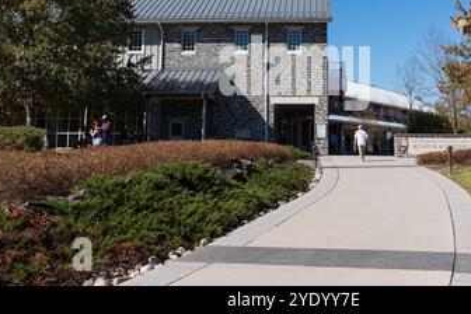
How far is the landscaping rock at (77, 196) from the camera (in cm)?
802.3
